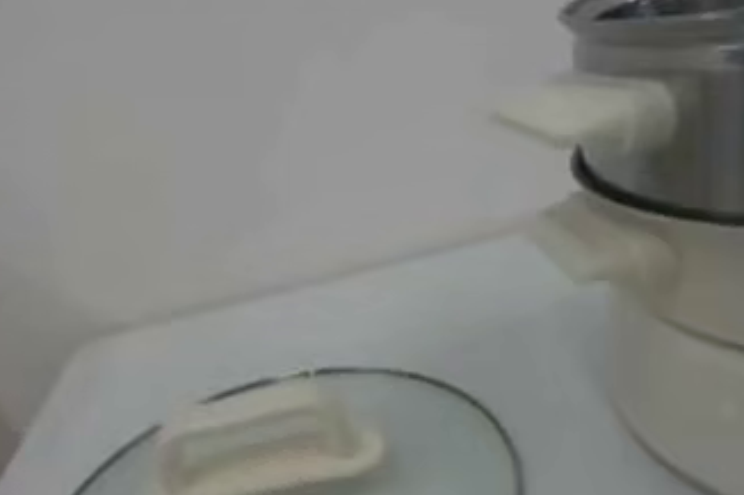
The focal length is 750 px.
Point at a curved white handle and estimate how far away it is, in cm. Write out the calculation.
Pixel: (263, 441)
Opposite edges: (161, 461), (353, 423)
Size in pixels = sqrt((353 - 161)^2 + (461 - 423)^2) = 196 px
Physical size: about 10.7 cm
Distance from the camera = focal length * physical size / size in pixels = 750 * 10.7 / 196 = 40.9 cm
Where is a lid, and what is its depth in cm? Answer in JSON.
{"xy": [345, 468], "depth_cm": 40.3}
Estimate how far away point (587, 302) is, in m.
0.55
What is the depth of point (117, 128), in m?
0.67
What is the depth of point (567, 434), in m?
0.43
